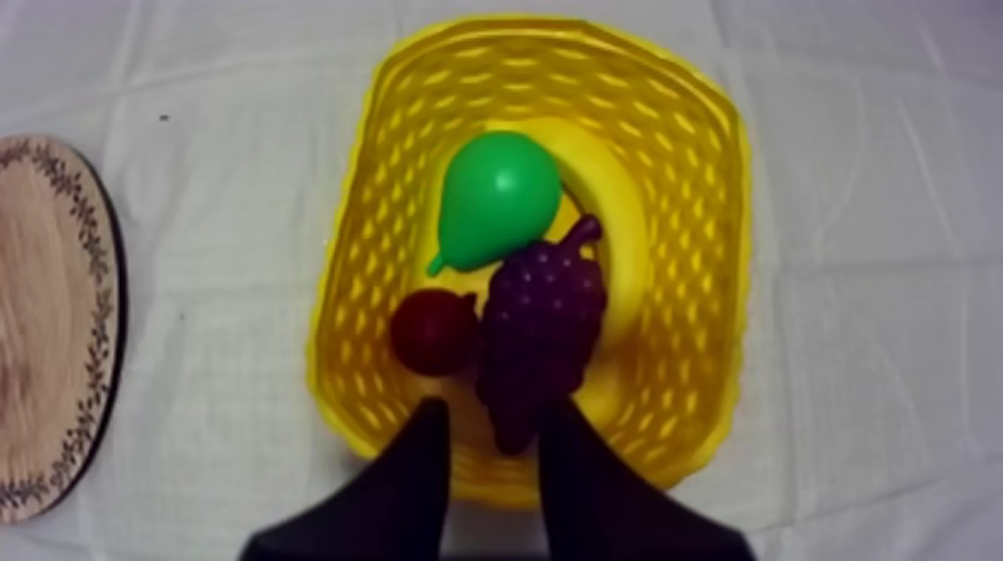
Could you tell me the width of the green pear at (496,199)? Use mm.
61 millimeters
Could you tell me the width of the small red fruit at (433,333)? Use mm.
46 millimeters
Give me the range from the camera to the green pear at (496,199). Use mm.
289 millimeters
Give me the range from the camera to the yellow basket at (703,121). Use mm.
279 millimeters
